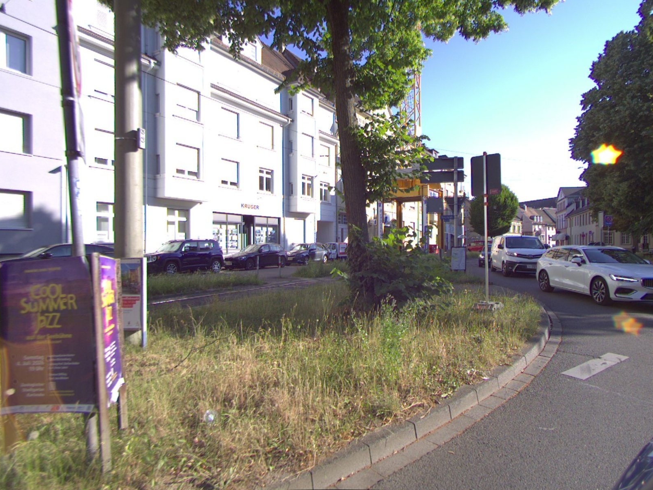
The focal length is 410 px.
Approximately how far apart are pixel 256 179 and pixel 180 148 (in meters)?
7.00

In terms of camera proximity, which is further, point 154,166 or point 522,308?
point 154,166

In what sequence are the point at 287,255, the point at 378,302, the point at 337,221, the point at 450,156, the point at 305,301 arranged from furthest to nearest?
the point at 337,221, the point at 287,255, the point at 450,156, the point at 305,301, the point at 378,302

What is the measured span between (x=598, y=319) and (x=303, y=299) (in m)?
5.82

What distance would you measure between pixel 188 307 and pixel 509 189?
236 feet

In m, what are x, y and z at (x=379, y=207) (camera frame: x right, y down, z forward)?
(5.10, -3.50, 39.01)

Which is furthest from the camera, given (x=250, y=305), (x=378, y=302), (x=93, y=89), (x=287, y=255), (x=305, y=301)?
(x=287, y=255)

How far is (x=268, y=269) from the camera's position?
20946 mm

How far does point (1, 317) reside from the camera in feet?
26.3

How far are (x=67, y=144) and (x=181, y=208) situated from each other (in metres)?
22.6

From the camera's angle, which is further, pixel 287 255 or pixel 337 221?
pixel 337 221

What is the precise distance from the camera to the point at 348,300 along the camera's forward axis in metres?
6.66

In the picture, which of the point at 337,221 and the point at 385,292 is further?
the point at 337,221

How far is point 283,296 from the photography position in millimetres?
9521

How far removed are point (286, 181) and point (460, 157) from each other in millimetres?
17676

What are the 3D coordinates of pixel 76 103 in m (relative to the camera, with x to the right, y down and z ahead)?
(-1.43, -0.78, 2.35)

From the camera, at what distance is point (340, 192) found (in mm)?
7810

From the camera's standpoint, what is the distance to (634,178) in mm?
30123

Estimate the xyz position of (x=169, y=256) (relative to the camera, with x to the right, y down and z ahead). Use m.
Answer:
(-6.81, 0.47, 17.82)

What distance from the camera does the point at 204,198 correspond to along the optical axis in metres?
23.7

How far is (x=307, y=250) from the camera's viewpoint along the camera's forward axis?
26678 mm

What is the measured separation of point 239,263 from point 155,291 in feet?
34.8

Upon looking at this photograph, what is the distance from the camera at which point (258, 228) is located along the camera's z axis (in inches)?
1156
